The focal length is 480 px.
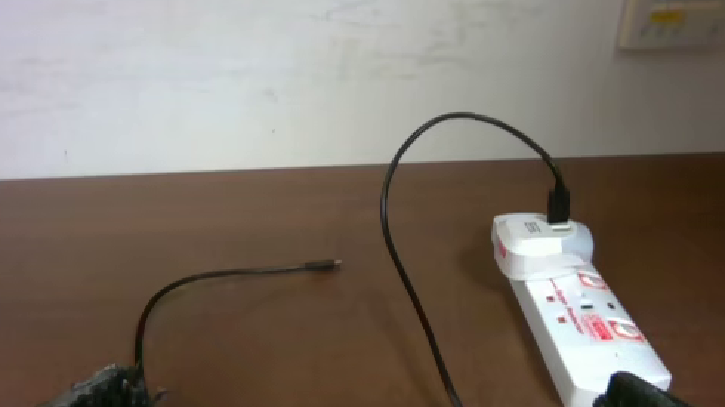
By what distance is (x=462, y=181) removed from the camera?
58.4cm

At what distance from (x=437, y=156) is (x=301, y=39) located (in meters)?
0.225

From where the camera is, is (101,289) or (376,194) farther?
(376,194)

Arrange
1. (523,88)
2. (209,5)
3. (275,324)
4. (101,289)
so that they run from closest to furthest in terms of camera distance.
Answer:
(275,324), (101,289), (209,5), (523,88)

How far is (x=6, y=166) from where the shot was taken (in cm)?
61.9

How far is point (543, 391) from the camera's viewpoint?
0.300 metres

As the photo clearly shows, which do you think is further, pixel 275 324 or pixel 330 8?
pixel 330 8

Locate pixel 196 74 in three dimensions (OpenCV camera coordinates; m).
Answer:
(-0.195, -0.151, 0.572)

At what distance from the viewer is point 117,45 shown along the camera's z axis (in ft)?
1.817

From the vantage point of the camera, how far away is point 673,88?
23.50 inches

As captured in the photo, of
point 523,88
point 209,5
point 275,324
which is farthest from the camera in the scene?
point 523,88

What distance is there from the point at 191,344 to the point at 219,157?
321mm

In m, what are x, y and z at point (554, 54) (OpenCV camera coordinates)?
(0.231, -0.180, 0.574)

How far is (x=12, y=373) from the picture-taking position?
330 millimetres

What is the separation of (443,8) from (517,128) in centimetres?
17.9

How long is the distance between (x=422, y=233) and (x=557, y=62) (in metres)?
0.284

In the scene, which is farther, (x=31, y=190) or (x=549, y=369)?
(x=31, y=190)

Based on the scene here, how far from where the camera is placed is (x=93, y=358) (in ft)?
1.116

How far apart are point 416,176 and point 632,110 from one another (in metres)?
0.294

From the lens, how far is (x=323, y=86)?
58.3 centimetres

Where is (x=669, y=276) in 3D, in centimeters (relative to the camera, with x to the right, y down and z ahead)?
(26.6, 6.3, 40.4)

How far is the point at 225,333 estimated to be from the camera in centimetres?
35.8

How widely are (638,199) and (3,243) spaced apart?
67.6 cm
